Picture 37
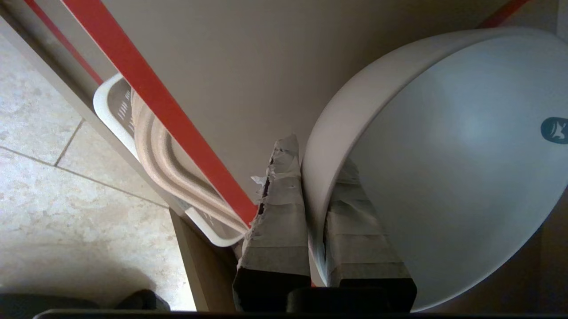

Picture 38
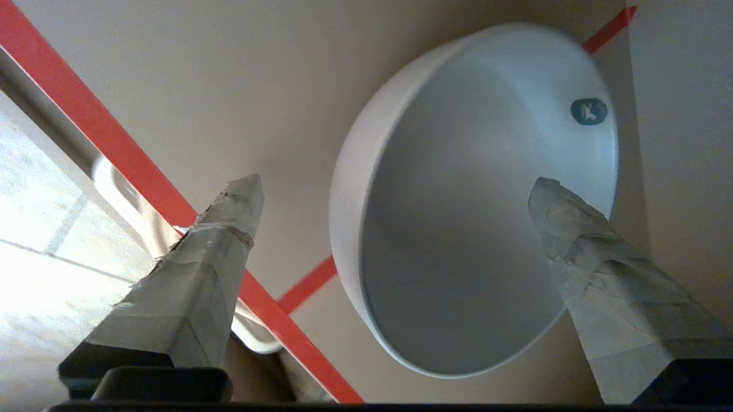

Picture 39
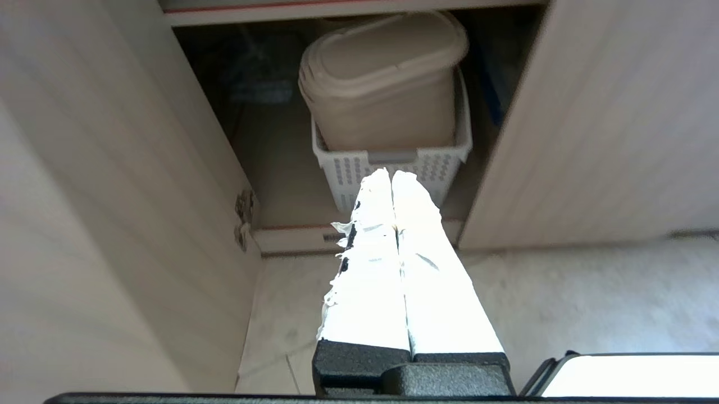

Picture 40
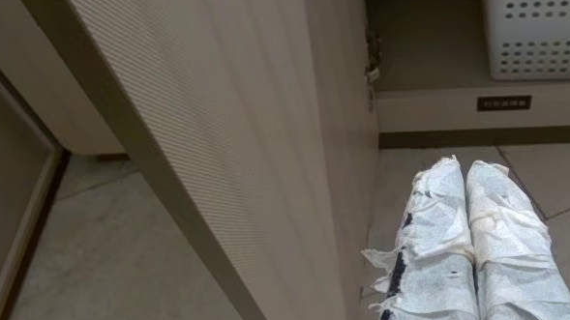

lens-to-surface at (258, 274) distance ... 38.4 centimetres
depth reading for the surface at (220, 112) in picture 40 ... 32.9 centimetres
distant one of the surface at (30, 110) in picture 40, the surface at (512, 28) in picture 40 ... the surface at (30, 110) in picture 40
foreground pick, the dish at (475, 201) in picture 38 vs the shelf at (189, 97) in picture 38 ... the shelf
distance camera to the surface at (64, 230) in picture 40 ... 96.4 centimetres
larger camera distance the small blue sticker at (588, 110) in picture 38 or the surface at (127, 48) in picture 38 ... the small blue sticker at (588, 110) in picture 38
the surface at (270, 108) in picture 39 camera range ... 94.9 centimetres
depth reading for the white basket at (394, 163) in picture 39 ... 60.6 centimetres
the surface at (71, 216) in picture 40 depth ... 97.7 centimetres
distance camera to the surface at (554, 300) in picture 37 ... 33.9 centimetres
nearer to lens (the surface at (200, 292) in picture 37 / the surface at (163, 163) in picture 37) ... the surface at (163, 163) in picture 37
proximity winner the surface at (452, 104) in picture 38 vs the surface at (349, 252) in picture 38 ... the surface at (349, 252) in picture 38
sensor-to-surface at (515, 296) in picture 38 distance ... 15.5 centimetres
